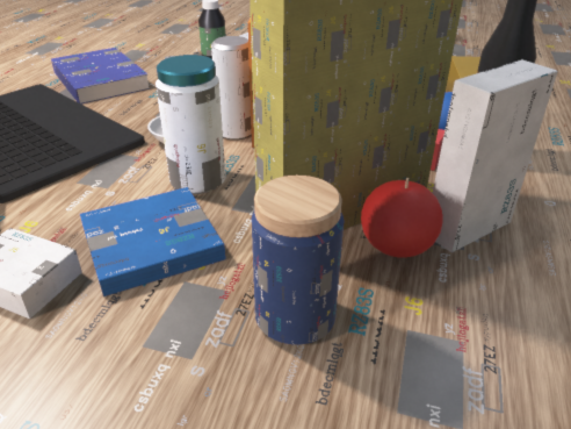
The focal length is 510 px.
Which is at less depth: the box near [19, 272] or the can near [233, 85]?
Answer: the box
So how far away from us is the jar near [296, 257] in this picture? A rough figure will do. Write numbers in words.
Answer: thirty-seven centimetres
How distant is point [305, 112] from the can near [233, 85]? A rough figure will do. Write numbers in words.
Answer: twenty-six centimetres
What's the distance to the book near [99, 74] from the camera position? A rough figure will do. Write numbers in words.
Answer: eighty-seven centimetres
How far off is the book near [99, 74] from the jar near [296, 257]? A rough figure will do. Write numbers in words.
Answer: sixty-six centimetres
